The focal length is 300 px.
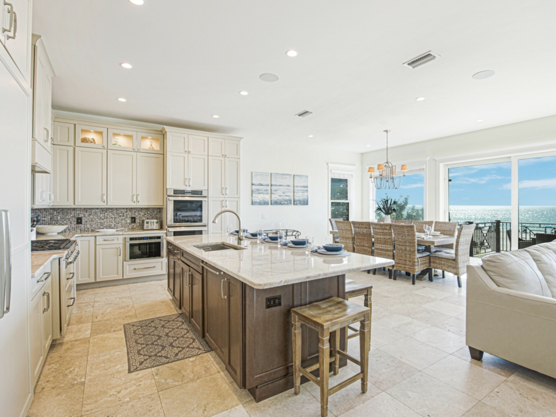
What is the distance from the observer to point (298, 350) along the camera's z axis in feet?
6.11

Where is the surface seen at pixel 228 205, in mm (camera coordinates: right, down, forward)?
(-926, -54, 5749)

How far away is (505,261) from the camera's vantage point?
2.22 m

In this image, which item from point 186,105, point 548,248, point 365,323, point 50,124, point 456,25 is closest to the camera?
point 365,323

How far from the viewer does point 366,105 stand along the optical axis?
170 inches

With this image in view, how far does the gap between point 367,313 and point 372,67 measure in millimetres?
2539

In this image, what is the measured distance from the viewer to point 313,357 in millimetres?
2097

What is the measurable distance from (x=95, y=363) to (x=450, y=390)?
268 centimetres

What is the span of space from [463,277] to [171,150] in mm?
5436

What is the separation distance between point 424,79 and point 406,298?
276cm

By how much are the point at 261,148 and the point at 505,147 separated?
4.74 m

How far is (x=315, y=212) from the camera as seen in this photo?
7.45 m

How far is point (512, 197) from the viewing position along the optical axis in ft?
17.3

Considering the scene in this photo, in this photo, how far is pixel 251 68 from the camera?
324cm

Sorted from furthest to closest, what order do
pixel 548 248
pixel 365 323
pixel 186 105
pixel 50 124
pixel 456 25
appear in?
pixel 186 105 > pixel 50 124 > pixel 548 248 > pixel 456 25 > pixel 365 323

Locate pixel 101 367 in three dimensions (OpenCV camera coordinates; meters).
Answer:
(-1.36, 1.24, 2.42)

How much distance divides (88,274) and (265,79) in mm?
3814

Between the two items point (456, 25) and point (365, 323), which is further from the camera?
point (456, 25)

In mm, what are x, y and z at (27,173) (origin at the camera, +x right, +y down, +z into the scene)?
(-1443, -200, 1828)

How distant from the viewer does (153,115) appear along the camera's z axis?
5.04m

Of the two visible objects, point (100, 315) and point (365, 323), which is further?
point (100, 315)

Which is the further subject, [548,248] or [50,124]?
[50,124]

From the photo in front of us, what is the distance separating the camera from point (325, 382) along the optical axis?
1700 millimetres
